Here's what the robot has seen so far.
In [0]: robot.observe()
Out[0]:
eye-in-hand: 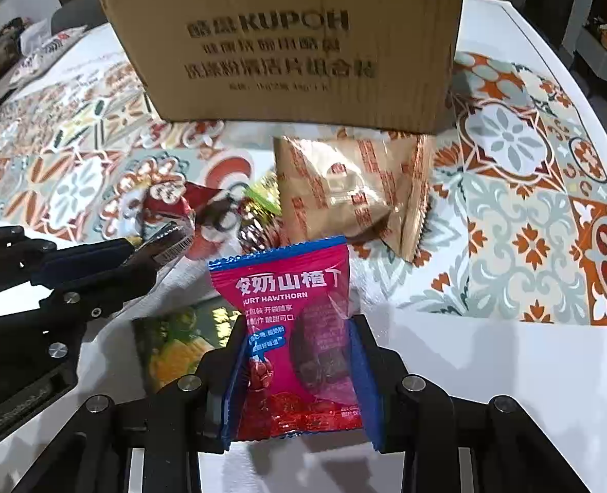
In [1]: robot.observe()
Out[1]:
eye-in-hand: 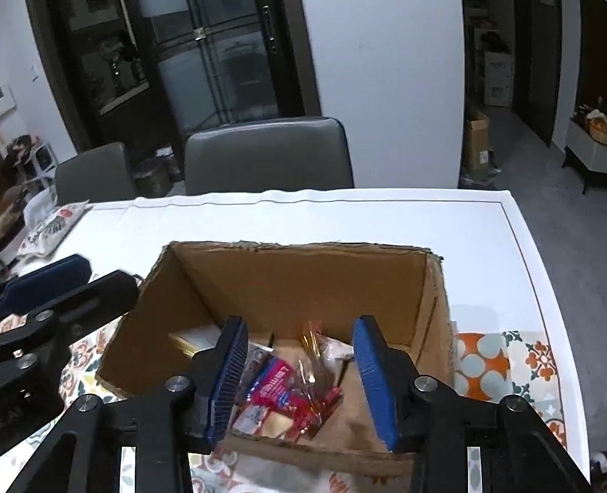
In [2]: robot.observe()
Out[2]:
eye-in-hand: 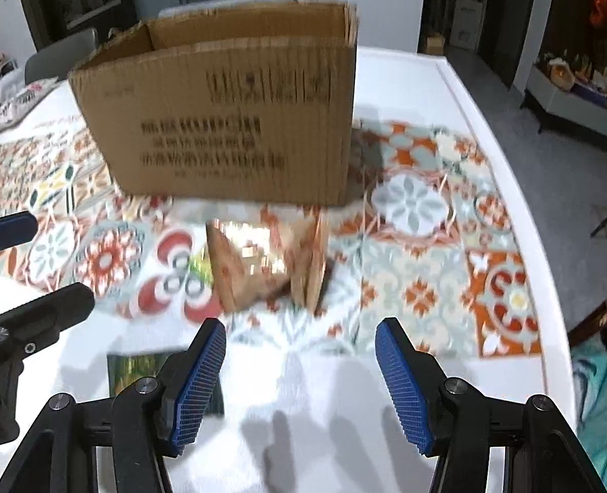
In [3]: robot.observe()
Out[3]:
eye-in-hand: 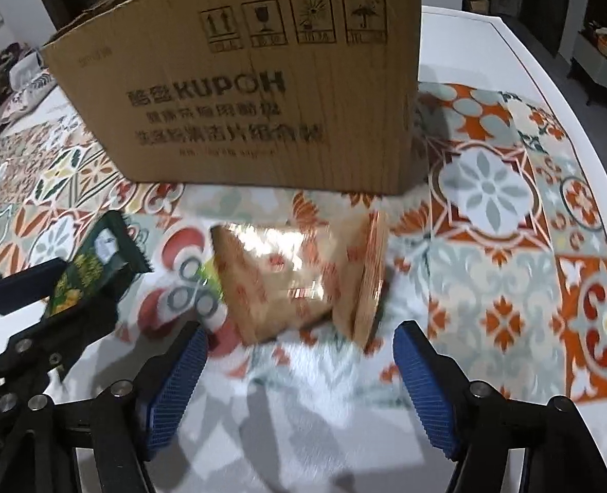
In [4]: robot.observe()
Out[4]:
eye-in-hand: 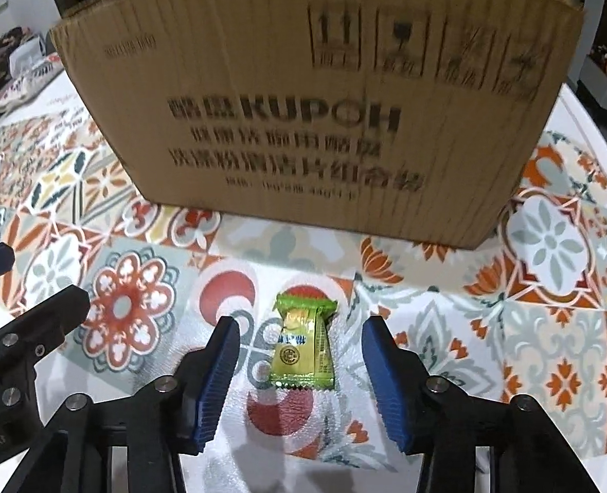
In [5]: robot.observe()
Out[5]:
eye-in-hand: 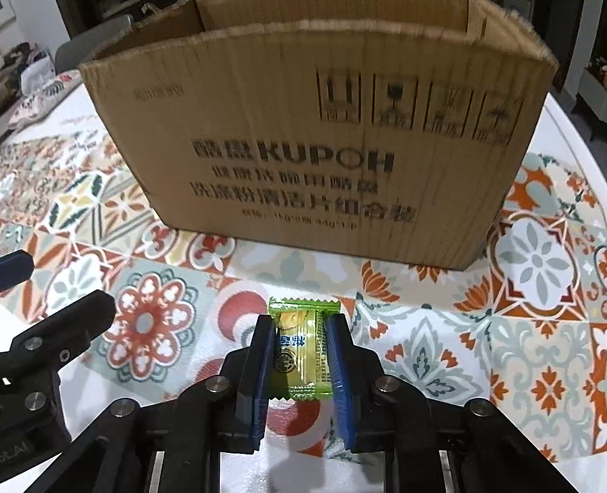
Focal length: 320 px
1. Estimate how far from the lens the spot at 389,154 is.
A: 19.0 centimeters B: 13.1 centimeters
B: 13.1 centimeters
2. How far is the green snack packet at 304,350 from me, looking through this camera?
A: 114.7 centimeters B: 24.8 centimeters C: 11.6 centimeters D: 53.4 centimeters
C: 11.6 centimeters
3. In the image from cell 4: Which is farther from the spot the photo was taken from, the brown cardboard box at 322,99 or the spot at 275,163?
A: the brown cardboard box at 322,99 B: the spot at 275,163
B: the spot at 275,163
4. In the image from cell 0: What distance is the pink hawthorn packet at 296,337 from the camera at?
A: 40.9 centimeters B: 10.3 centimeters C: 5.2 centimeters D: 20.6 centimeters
B: 10.3 centimeters
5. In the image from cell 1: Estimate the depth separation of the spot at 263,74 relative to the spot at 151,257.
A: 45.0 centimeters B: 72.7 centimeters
B: 72.7 centimeters
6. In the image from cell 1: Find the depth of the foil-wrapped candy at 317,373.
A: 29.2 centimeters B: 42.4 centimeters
A: 29.2 centimeters
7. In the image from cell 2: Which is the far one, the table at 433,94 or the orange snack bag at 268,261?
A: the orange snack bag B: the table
B: the table
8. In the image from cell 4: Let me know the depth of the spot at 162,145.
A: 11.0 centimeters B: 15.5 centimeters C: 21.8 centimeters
B: 15.5 centimeters
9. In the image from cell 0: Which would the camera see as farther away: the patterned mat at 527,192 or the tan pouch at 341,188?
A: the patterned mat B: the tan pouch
A: the patterned mat
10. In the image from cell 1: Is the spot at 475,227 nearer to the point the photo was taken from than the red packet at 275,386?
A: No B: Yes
A: No
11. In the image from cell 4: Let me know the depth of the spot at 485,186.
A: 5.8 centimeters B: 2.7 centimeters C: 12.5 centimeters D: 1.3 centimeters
C: 12.5 centimeters
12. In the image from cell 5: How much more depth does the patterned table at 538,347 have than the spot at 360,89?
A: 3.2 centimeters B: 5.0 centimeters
B: 5.0 centimeters
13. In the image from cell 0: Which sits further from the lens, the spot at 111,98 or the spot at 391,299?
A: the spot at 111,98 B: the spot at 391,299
A: the spot at 111,98
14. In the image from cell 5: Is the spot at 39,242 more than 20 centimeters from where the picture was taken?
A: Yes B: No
A: Yes
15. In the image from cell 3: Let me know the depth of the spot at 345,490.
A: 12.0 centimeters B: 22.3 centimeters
A: 12.0 centimeters
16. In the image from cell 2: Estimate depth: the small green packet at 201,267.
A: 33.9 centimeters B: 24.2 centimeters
B: 24.2 centimeters
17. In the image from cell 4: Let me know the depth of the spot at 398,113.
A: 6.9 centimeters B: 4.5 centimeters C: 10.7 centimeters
C: 10.7 centimeters
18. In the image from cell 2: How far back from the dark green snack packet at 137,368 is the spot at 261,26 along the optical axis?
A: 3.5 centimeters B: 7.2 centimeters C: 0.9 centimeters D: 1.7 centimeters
B: 7.2 centimeters
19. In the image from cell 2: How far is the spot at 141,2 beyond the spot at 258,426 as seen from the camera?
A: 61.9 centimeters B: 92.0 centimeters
B: 92.0 centimeters
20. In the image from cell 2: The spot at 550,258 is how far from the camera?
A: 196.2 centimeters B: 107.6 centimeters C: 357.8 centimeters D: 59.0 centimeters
B: 107.6 centimeters
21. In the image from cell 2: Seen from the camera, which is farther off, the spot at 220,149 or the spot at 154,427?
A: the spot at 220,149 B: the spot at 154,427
A: the spot at 220,149
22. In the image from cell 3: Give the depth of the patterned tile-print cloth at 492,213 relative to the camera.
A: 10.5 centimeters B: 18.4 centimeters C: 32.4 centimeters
B: 18.4 centimeters
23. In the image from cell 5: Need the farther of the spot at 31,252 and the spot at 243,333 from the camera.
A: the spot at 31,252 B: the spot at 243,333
A: the spot at 31,252
